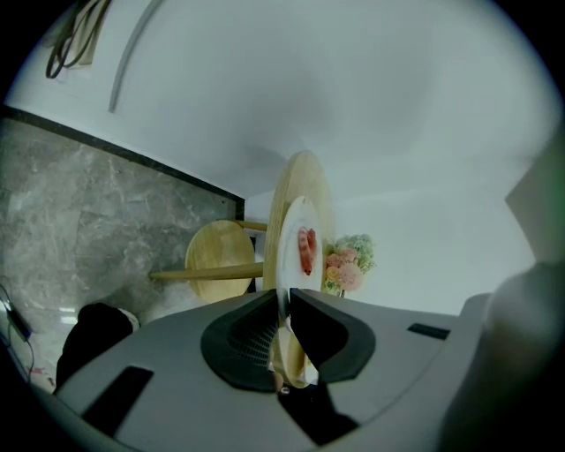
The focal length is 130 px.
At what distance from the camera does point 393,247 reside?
1.897 feet

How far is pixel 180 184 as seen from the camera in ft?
2.021

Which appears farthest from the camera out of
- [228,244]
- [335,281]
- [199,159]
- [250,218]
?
[250,218]

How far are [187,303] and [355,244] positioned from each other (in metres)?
0.842

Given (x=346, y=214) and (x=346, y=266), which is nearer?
(x=346, y=266)

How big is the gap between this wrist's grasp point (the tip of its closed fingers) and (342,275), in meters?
0.211

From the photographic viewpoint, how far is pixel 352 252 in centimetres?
31.8

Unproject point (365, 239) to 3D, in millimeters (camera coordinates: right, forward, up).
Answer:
(251, 370, -45)

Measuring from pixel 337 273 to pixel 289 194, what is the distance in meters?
0.230

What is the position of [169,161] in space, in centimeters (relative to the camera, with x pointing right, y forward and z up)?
(-52.1, 46.0, 28.6)

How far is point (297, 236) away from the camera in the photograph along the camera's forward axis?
0.456 feet

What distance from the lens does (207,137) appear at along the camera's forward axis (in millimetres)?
380

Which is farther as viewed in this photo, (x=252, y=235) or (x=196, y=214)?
(x=252, y=235)

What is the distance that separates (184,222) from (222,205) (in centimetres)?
30.3

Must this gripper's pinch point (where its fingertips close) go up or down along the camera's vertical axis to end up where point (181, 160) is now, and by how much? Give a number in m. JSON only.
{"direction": "up", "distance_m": 0.339}

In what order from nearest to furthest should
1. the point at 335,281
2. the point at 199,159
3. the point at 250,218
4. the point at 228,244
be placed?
the point at 335,281 → the point at 199,159 → the point at 228,244 → the point at 250,218

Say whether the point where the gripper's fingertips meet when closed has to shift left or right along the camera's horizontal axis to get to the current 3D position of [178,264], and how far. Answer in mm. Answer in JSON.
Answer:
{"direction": "left", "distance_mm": 561}

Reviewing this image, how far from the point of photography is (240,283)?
1.963 feet

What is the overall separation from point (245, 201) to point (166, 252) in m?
0.615

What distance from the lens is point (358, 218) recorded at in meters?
0.675

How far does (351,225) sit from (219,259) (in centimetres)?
69.4

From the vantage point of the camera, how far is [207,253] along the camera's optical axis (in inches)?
19.47

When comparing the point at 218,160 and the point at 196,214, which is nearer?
the point at 218,160

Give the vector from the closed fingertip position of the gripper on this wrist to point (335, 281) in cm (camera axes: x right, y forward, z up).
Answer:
(10.9, 16.7, -7.4)

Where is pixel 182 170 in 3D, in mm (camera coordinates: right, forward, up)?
(-503, 540, 269)

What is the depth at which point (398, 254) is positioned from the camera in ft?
1.837

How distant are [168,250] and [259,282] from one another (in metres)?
0.622
